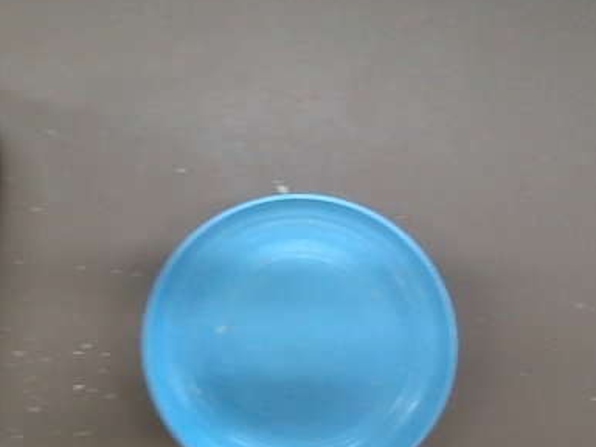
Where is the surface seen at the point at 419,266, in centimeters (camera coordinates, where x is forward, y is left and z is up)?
(37.6, -7.5, -2.7)

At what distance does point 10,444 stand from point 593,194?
1.417 ft

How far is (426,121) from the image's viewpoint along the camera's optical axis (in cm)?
39.6

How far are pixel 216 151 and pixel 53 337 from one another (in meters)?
0.168

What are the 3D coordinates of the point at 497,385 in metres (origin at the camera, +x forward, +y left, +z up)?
(0.407, -0.137, -0.111)

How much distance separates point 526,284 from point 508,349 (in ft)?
0.151

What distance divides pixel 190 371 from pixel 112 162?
0.147m

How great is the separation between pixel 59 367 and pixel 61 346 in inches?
0.57

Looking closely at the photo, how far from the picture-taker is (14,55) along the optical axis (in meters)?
0.387

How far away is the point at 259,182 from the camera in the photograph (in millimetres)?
395

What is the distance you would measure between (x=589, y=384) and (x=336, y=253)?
0.198 metres

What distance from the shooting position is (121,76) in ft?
1.278

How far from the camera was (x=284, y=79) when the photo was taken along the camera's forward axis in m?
0.392

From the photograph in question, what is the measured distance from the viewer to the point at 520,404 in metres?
0.408

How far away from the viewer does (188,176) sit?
394mm

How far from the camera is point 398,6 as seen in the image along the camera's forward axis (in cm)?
39.1

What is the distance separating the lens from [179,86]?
39.1 centimetres

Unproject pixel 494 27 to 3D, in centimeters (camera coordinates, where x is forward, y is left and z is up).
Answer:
(39.3, -12.2, 12.2)
